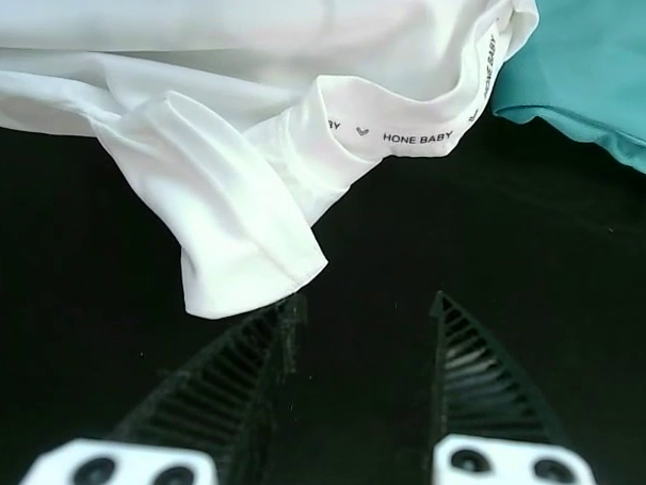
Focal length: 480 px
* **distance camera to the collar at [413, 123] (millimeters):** 183
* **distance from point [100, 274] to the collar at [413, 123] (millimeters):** 159
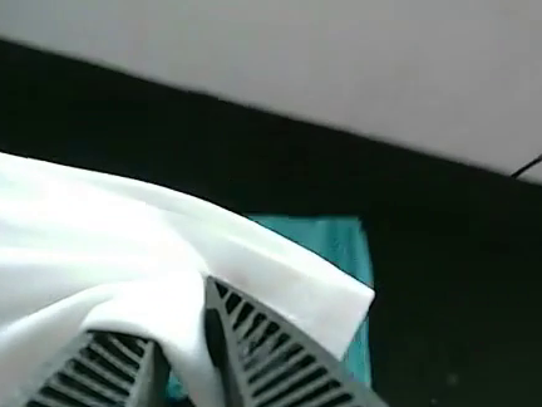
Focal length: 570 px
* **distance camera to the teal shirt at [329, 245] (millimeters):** 518
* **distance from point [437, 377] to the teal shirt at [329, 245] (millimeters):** 139
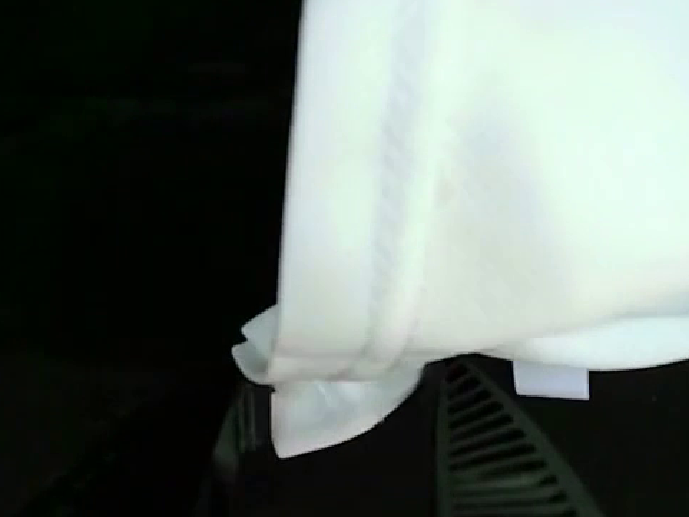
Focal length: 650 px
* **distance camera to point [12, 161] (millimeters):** 118
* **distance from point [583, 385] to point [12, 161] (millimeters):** 120
